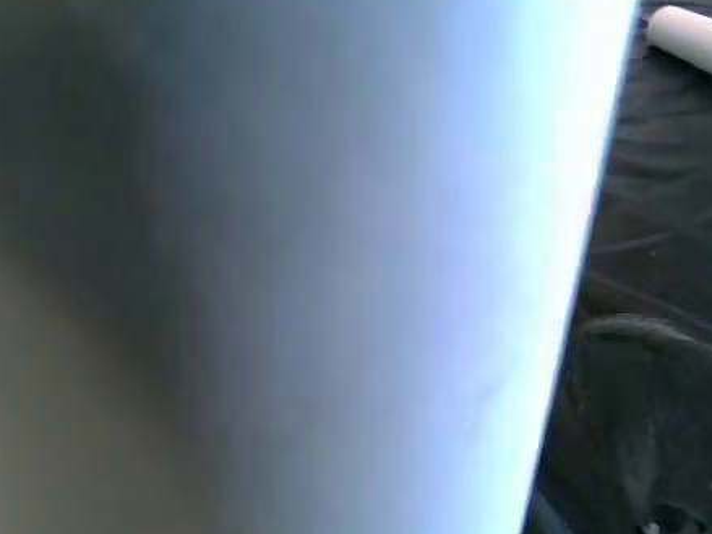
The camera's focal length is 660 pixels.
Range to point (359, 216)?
2.8 cm.
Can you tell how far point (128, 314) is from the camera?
2.8 cm.
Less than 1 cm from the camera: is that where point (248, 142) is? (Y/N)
N.
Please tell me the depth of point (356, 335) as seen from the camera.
3.1 cm.
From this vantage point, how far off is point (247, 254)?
2.8 cm.
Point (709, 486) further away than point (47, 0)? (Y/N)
Y.
